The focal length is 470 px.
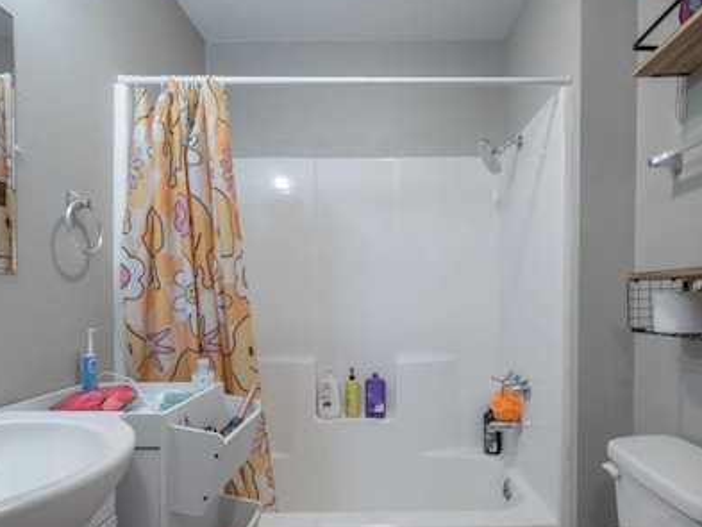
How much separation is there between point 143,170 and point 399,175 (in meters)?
1.18

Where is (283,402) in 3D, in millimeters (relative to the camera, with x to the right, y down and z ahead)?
(-318, 678, 2239)

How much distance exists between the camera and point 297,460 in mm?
2181

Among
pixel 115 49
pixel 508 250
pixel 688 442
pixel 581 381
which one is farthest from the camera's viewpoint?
pixel 508 250

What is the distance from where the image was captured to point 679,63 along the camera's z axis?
3.73 feet

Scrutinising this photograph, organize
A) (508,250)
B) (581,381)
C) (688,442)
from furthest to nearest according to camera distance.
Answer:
1. (508,250)
2. (581,381)
3. (688,442)

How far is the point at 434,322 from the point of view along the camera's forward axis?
228cm

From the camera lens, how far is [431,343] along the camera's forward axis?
227cm

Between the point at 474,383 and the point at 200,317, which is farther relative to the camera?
the point at 474,383

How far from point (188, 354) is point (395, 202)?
1.24 m

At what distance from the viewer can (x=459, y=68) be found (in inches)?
94.6

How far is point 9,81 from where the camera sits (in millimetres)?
1215

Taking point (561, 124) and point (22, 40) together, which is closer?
point (22, 40)

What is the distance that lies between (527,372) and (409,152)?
1.23 m

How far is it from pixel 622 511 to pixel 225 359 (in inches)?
49.3

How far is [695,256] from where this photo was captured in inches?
44.1

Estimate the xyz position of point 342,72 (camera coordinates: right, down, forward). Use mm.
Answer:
(-30, -940, 2416)

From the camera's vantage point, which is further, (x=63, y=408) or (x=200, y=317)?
(x=200, y=317)

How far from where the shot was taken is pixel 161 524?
3.43 ft

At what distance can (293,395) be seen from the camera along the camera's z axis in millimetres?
2241

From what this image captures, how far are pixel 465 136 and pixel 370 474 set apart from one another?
1.73 m

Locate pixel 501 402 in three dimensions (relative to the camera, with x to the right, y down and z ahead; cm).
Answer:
(67, 62, 197)

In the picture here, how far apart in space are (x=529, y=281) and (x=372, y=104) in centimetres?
122
